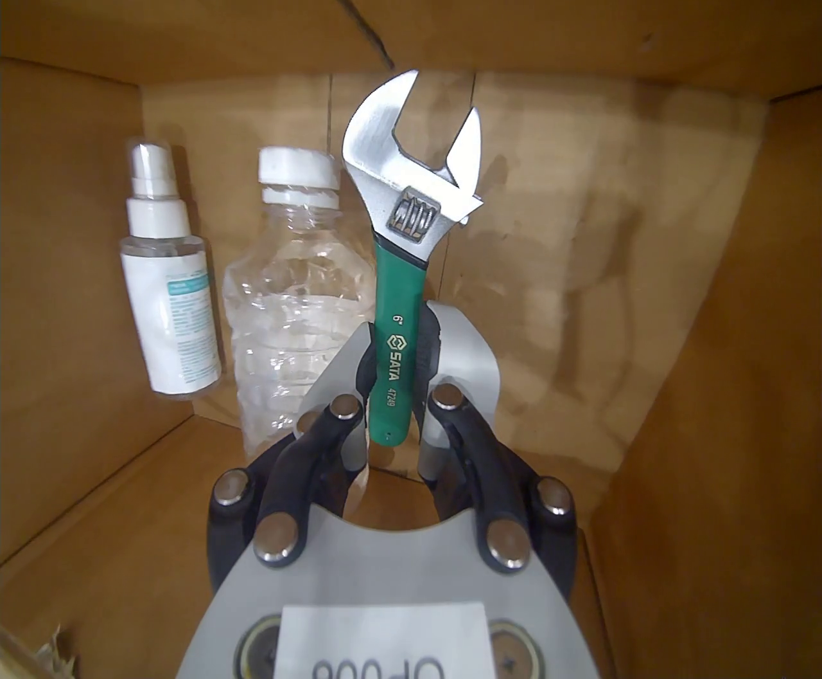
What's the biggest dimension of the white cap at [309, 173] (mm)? Roughly 33 mm.
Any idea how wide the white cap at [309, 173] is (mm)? Roughly 21 mm.
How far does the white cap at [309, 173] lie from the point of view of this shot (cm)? Roughly 12.4 cm.
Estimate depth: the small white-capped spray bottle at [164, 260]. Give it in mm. Roughly 152 mm.
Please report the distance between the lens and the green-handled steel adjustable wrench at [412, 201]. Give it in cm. Roughly 9.8 cm.
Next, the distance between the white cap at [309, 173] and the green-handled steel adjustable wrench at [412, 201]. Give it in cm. Roughly 5.4 cm.
